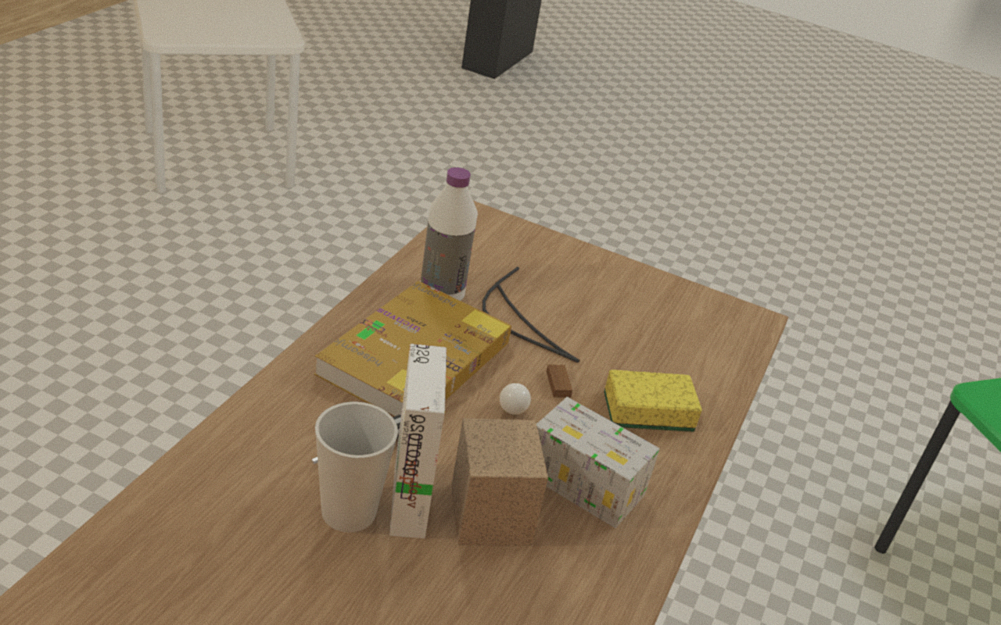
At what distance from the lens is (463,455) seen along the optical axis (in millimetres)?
1057

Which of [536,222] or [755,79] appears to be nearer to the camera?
[536,222]

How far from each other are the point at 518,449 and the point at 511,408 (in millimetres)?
175

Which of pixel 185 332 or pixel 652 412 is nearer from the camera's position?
pixel 652 412

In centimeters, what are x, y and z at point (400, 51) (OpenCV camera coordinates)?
(-40.2, -104.7, 422.3)

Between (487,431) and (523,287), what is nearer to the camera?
(487,431)

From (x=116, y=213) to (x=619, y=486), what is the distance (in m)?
2.287

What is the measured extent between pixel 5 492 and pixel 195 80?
2011 mm

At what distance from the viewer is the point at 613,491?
1.093m

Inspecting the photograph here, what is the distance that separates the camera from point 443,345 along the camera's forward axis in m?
1.279

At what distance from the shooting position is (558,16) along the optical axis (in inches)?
189.87

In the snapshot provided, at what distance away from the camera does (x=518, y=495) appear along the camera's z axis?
103.0cm

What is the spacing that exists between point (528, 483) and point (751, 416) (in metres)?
1.747

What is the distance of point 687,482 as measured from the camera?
1.189 meters

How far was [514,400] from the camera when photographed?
121.5cm

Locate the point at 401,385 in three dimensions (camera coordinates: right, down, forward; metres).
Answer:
(-0.113, 0.084, 1.207)

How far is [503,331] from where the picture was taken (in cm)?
132.0
